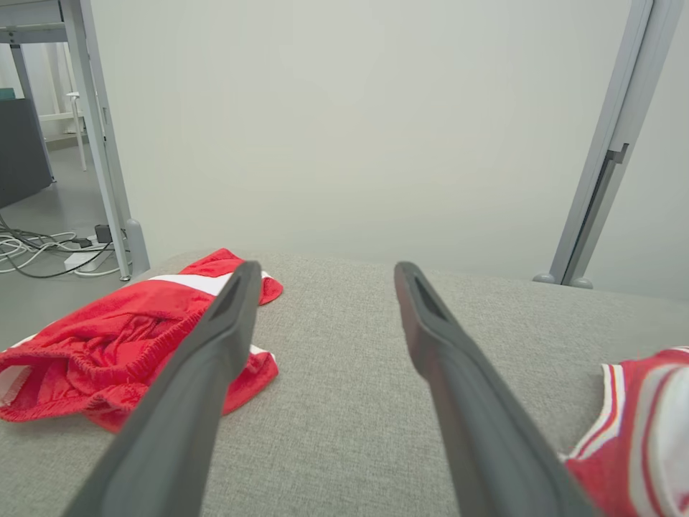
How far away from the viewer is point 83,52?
0.748 metres

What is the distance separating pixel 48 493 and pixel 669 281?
3.014 ft

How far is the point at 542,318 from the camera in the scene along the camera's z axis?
35.1 cm

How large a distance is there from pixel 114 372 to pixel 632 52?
0.775 m

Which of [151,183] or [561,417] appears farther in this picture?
[151,183]

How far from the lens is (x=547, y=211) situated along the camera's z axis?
2.134 ft

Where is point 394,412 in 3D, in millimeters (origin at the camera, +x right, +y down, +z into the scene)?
(34, 106, 243)

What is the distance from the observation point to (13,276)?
106.6cm

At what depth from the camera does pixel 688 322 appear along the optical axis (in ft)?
1.171

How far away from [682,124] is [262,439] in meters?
0.756

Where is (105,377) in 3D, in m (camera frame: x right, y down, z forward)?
(-0.149, 0.074, 0.214)

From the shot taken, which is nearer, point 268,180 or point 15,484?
point 15,484

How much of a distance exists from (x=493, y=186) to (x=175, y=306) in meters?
0.581

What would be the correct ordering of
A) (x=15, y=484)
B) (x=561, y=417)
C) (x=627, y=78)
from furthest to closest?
1. (x=627, y=78)
2. (x=561, y=417)
3. (x=15, y=484)

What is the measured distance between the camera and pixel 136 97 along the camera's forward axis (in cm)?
72.6

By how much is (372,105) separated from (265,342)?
0.499 metres

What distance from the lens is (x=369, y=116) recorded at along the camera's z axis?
2.119 feet

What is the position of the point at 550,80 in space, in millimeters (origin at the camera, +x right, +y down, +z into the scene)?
(336, -291, 560)

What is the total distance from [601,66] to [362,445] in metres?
0.659

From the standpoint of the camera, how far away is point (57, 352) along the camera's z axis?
0.217m

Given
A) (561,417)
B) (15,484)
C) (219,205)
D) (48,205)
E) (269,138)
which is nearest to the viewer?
(15,484)

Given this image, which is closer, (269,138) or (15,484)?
(15,484)

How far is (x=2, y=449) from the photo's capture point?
0.211 metres
